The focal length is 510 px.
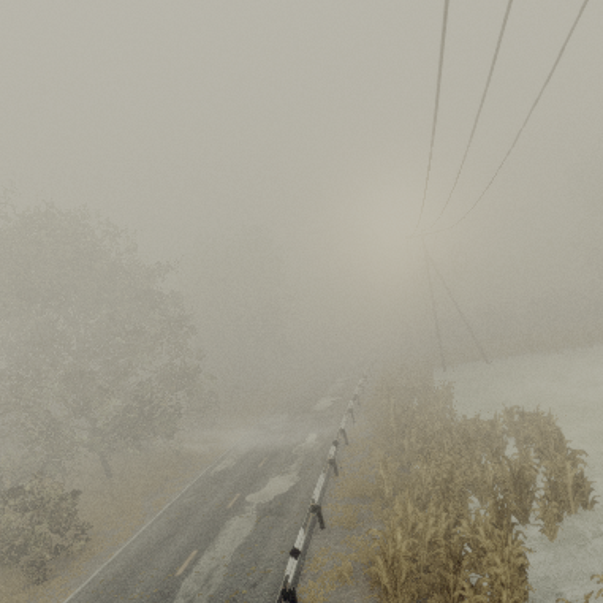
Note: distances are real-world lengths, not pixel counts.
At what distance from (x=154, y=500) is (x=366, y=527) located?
13.0m

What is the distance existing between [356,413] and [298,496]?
47.9 ft

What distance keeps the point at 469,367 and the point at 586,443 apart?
24.1 meters

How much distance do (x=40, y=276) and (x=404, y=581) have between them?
2364cm

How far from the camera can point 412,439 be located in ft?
67.5

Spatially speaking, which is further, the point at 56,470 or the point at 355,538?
the point at 56,470

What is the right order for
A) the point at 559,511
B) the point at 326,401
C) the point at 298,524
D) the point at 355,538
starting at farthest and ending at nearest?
the point at 326,401 > the point at 298,524 > the point at 355,538 > the point at 559,511

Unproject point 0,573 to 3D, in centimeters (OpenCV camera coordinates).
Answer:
(-1153, 1056, 1957)

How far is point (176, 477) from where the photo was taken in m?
28.0

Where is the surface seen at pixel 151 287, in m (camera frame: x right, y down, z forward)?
(-8.97, -0.71, 31.16)

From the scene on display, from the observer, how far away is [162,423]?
1112 inches

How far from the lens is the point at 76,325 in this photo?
31.8 meters

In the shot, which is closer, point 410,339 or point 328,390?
point 328,390

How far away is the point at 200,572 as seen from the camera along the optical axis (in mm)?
14700

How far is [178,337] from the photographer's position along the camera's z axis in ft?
103

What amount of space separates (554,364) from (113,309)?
100 ft

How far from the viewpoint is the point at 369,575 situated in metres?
12.5

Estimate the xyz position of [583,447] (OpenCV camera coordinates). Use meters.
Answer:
(11.18, 5.82, 19.14)

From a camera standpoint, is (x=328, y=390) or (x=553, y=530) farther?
(x=328, y=390)

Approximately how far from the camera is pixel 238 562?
14760 millimetres

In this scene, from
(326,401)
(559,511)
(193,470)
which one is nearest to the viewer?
(559,511)
